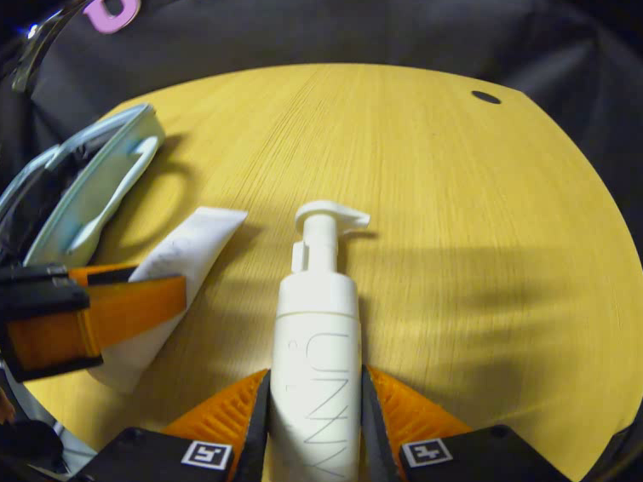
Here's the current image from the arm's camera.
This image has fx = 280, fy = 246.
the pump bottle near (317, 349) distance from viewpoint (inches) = 4.5
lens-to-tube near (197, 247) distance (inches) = 7.3
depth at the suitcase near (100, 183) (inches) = 8.4
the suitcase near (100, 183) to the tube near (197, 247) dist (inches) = 6.5
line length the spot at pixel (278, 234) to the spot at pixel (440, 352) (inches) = 6.3
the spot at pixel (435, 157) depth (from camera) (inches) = 10.6
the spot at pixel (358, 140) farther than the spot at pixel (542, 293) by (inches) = 5.4
